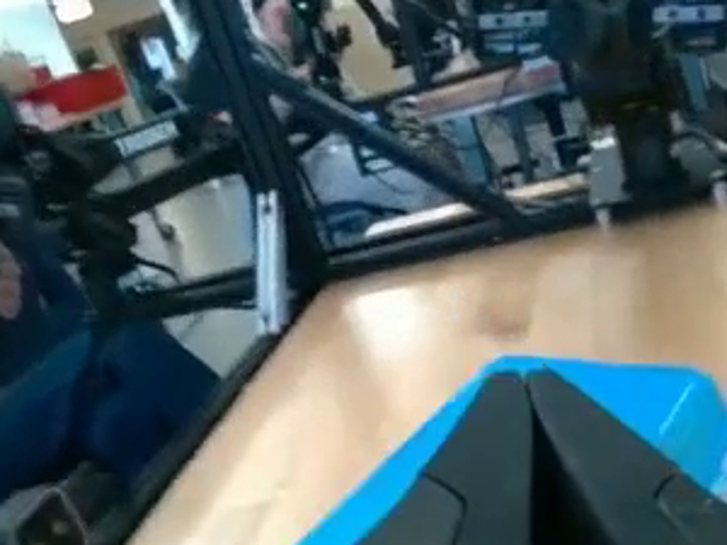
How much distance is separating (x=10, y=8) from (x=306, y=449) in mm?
4176

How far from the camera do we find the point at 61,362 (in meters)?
1.345

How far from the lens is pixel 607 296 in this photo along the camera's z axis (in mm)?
579

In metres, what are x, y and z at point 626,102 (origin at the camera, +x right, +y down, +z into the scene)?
(0.234, -0.151, 0.673)

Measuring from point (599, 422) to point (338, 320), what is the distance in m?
0.642

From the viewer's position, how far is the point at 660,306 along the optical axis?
1.742 ft

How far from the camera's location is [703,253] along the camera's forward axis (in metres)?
0.589

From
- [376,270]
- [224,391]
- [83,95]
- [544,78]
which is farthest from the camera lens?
[83,95]

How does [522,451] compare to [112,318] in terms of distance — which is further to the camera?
[112,318]

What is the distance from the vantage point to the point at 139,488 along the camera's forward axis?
1.756 feet

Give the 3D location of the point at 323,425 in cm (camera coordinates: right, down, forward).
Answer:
(-2.5, 10.4, 54.1)

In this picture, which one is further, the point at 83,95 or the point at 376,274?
the point at 83,95

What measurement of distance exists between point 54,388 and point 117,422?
112 millimetres

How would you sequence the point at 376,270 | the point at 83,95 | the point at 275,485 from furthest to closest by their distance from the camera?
the point at 83,95, the point at 376,270, the point at 275,485

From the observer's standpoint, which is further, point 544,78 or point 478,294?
point 544,78

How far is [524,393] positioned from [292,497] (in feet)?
1.301

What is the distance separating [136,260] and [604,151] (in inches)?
19.96

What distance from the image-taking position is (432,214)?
0.834 m

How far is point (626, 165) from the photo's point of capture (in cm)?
70.0

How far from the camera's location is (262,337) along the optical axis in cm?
72.9

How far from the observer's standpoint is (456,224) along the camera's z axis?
797mm

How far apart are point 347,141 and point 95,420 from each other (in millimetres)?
741

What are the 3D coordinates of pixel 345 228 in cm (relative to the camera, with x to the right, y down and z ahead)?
(-1.6, -4.6, 83.9)
